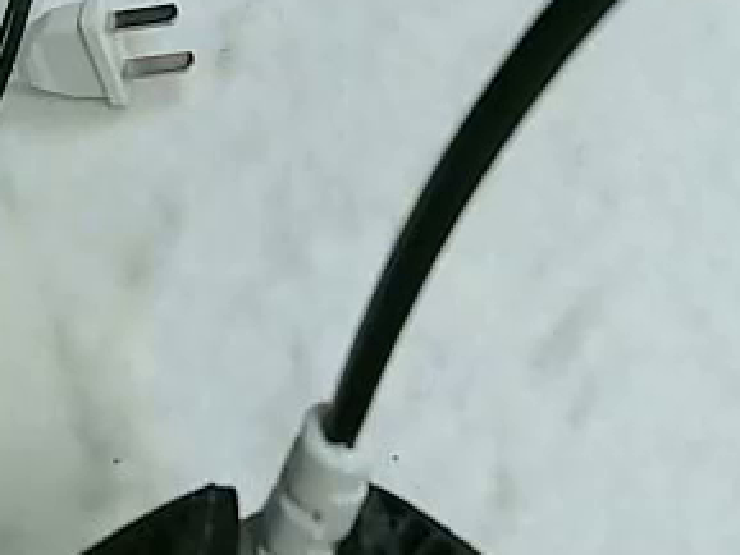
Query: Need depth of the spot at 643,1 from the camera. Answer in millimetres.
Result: The spot at 643,1 has a depth from the camera of 266 mm.
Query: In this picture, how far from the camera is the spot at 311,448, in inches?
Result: From the lens, the spot at 311,448 is about 5.0 in away.
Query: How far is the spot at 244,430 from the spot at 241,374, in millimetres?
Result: Measured point to point, the spot at 244,430 and the spot at 241,374 are 12 mm apart.
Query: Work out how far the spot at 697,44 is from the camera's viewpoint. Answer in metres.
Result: The spot at 697,44 is at a depth of 0.260 m.
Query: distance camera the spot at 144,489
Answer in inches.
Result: The range from the camera to the spot at 144,489 is 8.8 in.
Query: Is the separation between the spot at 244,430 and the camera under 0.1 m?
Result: no
